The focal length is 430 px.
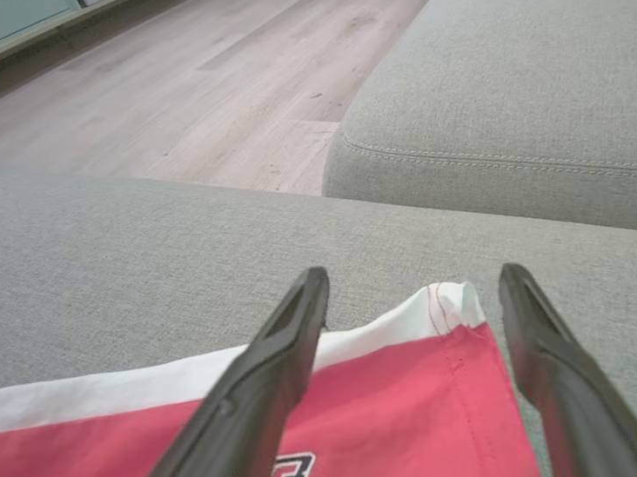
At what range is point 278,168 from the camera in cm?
107.2

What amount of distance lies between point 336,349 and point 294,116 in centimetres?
115.0

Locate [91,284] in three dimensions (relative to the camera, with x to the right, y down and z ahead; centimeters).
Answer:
(-12.8, 2.7, 27.5)

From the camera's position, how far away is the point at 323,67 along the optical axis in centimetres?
148.0

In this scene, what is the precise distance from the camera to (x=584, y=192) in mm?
319

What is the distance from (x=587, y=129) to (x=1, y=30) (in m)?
2.192

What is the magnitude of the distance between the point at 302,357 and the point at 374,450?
7.5 cm

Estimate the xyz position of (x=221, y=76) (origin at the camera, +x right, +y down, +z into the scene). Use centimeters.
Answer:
(-32.8, -56.2, 159.0)

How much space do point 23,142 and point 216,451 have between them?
68.07 inches

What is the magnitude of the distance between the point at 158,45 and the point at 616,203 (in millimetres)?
2093

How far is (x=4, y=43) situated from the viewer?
1.861 m

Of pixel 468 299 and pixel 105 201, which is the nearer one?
pixel 468 299

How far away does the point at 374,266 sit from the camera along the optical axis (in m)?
0.236

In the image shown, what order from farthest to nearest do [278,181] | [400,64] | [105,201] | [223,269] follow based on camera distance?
[278,181] → [400,64] → [105,201] → [223,269]

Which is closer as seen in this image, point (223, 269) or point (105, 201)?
point (223, 269)

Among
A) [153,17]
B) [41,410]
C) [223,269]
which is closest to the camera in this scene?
[41,410]

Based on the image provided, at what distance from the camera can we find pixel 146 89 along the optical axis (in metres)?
1.646

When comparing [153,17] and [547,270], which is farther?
[153,17]

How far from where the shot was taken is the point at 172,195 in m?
0.357

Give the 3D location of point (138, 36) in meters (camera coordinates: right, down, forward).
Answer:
(-0.814, -0.933, 2.172)

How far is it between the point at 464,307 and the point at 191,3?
2.797m

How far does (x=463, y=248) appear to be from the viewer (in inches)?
9.29

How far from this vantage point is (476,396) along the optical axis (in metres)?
0.146
